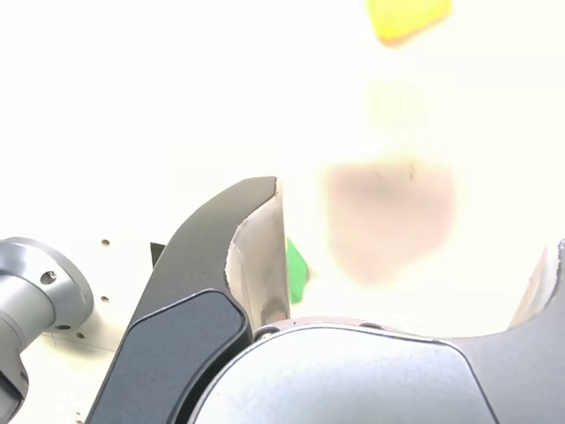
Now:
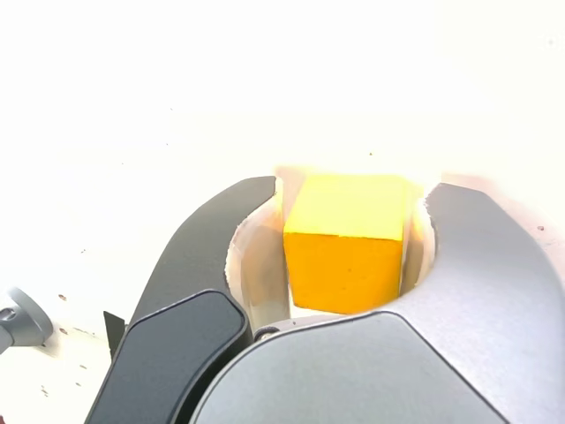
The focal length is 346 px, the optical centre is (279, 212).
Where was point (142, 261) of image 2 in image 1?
[192, 143]
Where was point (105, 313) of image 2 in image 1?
[152, 244]
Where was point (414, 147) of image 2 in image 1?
out of view
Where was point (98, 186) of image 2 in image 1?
[146, 61]
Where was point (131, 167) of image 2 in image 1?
[179, 21]
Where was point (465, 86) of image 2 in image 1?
out of view
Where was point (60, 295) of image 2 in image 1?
[103, 241]
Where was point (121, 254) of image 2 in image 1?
[169, 145]
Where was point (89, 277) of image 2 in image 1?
[135, 197]
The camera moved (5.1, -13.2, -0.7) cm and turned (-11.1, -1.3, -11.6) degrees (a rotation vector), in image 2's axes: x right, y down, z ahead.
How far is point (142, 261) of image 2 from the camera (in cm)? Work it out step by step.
Same point in image 1: (192, 143)
Lens distortion: small
Without the rotation = (192, 143) rotated by (11.1, 1.3, 11.6) degrees = (218, 54)
Disparity in y = 54 − 261 = -207 px
Pixels from centre = 54 − 212 = -158 px
Depth = (focal length × move down − pixels from centre × move ahead) / disparity = (346 × (-13.2) − (-158) × (-0.7)) / (-207) = (-4567.2 − 110.6) / (-207) = -4677.8 / (-207) = 22.6 cm
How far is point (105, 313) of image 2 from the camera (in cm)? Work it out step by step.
Same point in image 1: (152, 244)
Lens distortion: small
Without the rotation = (152, 244) rotated by (11.1, 1.3, 11.6) degrees = (163, 152)
Disparity in y = 152 − 313 = -161 px
Pixels from centre = 152 − 212 = -60 px
Depth = (focal length × move down − pixels from centre × move ahead) / disparity = (346 × (-13.2) − (-60) × (-0.7)) / (-161) = (-4567.2 − 42) / (-161) = -4609.2 / (-161) = 28.6 cm
